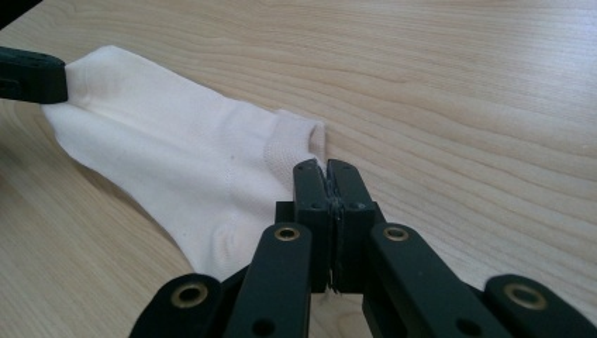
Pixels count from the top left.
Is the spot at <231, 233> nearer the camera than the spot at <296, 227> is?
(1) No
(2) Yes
1

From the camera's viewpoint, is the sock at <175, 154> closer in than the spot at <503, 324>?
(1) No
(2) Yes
1

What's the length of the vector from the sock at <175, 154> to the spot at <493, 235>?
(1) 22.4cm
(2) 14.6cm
2

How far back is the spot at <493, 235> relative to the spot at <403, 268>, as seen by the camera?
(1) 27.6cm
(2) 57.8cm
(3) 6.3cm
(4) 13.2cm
3

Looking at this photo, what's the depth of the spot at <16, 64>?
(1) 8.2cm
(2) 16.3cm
2

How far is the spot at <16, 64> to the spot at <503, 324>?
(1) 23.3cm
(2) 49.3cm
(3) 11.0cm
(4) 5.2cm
1

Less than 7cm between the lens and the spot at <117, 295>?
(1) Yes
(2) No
2

